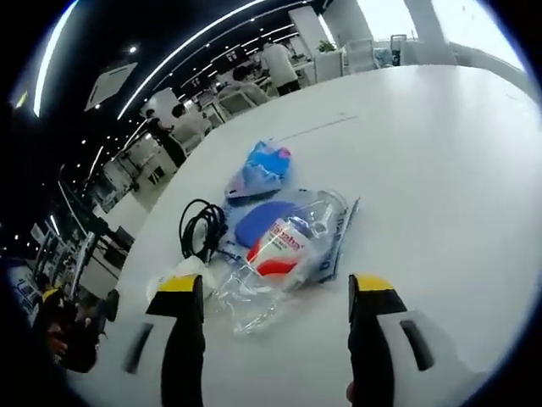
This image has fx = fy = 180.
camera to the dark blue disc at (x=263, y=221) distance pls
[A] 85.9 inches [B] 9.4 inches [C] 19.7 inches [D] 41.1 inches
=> B
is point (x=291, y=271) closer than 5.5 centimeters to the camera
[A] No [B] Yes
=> A
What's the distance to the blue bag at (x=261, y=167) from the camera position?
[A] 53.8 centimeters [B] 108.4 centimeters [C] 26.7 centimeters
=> C
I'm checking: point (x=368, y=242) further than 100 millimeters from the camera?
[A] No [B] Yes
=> B
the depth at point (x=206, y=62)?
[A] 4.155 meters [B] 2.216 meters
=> A
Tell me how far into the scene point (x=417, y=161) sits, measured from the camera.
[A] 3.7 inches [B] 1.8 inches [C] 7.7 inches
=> C
